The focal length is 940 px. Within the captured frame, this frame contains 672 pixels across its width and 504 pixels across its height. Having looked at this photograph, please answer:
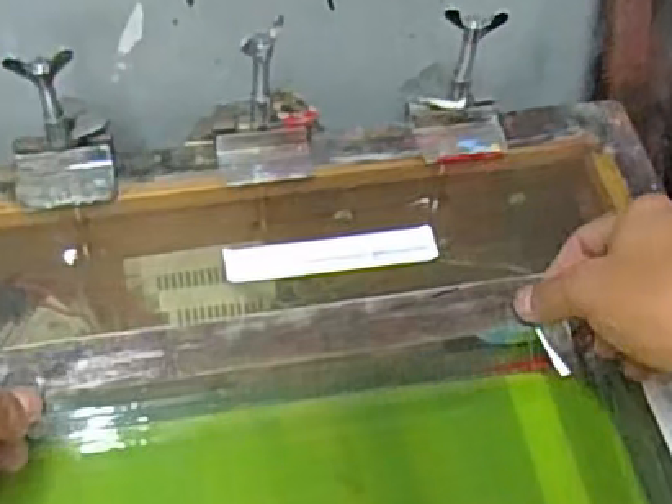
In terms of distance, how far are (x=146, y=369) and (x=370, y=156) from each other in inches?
8.79

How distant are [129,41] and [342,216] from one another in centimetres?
19.8

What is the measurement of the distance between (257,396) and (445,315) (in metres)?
0.11

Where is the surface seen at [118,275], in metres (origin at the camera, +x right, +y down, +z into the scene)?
(-0.155, 0.017, 0.667)

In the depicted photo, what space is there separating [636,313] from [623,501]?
12.8 cm

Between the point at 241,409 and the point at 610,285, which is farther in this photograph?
the point at 241,409

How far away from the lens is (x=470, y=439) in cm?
49.1

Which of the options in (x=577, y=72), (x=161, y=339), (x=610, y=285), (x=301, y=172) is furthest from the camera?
(x=577, y=72)

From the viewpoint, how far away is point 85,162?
1.917ft

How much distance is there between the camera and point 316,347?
47.2 cm

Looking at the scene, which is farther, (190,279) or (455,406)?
(190,279)

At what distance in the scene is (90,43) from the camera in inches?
26.14

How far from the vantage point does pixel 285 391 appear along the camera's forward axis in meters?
0.47

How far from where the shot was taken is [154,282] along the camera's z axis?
0.65 m

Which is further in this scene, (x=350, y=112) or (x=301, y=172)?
(x=350, y=112)

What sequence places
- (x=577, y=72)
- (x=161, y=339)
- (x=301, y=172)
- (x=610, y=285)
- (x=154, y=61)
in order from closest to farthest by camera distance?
(x=610, y=285) → (x=161, y=339) → (x=301, y=172) → (x=154, y=61) → (x=577, y=72)

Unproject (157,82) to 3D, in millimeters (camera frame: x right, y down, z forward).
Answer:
(-134, -127, 705)

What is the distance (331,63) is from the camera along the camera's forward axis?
708 mm

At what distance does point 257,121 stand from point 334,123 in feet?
0.49

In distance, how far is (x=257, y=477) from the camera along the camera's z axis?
1.530ft

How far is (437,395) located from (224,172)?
0.20 m

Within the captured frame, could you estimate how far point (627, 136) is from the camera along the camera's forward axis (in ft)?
2.08

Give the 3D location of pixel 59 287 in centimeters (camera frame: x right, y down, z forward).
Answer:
(-19.5, 2.5, 65.9)
